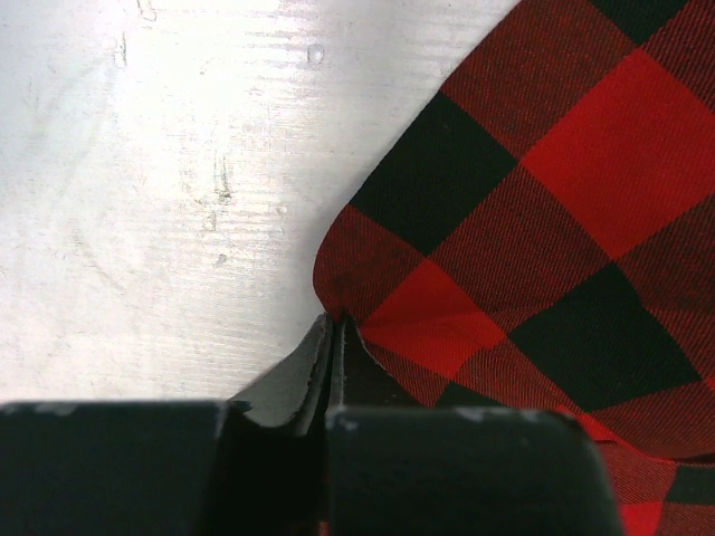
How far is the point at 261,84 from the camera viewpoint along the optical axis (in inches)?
4.69

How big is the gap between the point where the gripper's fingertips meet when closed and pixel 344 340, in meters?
0.04

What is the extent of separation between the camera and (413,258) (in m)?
0.13

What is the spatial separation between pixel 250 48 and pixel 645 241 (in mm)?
120

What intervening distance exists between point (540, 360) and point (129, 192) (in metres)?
0.14

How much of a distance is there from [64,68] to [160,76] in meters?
0.03

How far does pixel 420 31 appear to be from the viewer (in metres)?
0.11

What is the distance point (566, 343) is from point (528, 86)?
0.08 meters

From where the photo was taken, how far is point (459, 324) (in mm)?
144

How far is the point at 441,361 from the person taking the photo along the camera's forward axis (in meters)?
0.15

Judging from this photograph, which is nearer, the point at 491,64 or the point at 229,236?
the point at 491,64

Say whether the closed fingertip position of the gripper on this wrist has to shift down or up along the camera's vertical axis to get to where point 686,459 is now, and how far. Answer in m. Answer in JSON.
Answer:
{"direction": "down", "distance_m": 0.046}

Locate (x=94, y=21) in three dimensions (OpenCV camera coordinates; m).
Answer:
(-0.068, -0.066, 0.114)

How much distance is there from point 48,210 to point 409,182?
0.11 m

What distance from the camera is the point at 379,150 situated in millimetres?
127

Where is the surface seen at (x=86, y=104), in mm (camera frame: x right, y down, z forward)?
(-76, -48, 122)

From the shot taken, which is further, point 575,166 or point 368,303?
point 368,303

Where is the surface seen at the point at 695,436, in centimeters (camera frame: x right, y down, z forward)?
(10.7, 5.1, 13.7)

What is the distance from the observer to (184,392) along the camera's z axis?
6.55 inches

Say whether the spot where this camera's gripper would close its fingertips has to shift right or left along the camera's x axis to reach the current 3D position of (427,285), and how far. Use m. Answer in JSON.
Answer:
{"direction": "right", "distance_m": 0.027}

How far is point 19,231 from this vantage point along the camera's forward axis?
0.14 metres

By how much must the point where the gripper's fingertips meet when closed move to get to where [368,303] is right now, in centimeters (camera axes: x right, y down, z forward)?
(0.9, -0.7, -0.8)

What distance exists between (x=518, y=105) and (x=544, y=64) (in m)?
0.01

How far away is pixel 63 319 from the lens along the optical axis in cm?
15.3
